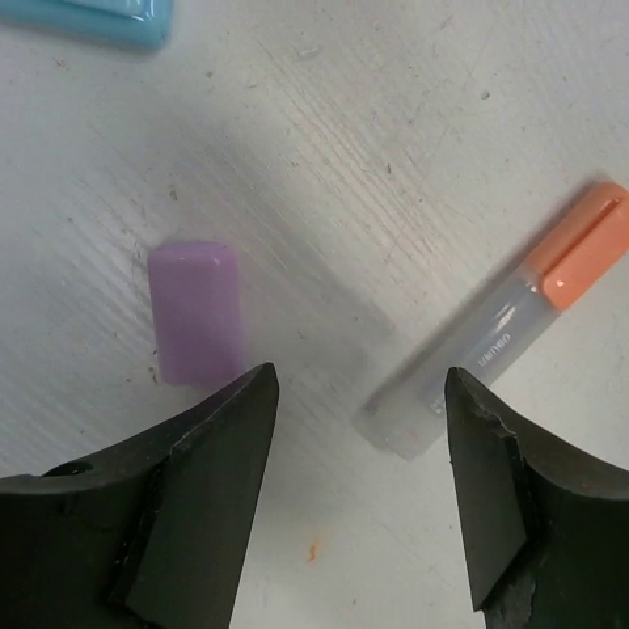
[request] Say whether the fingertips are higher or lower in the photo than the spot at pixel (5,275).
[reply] Lower.
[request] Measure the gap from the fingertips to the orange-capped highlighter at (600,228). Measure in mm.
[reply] 91
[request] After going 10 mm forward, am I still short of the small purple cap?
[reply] Yes.
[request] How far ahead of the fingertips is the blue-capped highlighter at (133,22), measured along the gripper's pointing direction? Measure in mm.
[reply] 49
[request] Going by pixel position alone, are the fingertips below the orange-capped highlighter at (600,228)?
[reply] Yes.
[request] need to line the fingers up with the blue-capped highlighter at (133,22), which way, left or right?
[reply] left
